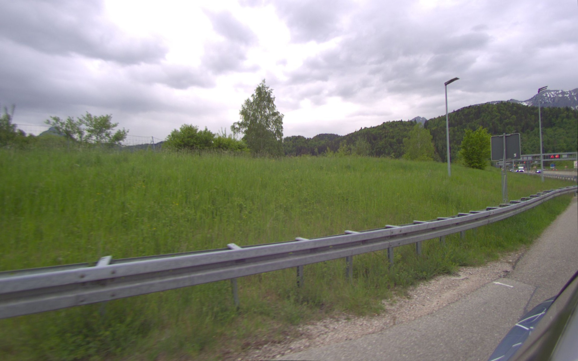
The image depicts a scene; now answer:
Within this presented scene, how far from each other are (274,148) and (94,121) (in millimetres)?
24667

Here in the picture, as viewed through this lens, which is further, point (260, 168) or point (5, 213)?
point (260, 168)

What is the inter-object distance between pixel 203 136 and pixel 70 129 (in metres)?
6.84

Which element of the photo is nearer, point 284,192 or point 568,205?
point 284,192

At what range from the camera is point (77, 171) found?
7.19 metres

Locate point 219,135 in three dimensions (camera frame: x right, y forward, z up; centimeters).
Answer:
(-441, 2003, 269)

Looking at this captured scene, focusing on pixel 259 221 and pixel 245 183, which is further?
pixel 245 183

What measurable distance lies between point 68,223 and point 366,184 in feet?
28.6

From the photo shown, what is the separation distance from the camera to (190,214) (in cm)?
588

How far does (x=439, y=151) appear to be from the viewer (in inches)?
2213

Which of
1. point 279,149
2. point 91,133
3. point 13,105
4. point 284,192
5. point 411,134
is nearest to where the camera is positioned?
point 284,192

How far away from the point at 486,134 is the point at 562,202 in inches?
1283

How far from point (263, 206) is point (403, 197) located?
500cm

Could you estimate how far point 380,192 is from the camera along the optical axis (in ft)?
30.4

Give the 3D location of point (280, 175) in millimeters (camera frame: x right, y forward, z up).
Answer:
(-139, 9688, 51)

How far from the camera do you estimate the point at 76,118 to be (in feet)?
41.0

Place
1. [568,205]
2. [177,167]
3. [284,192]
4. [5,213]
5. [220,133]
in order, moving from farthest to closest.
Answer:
[220,133] → [568,205] → [177,167] → [284,192] → [5,213]

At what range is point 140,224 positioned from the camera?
5.13m

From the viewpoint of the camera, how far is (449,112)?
719 inches

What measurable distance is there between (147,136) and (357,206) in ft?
39.0

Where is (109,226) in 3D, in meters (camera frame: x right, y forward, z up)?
(-2.96, 5.05, -0.80)

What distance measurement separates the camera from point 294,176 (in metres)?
9.96

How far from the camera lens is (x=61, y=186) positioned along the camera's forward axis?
18.9 feet
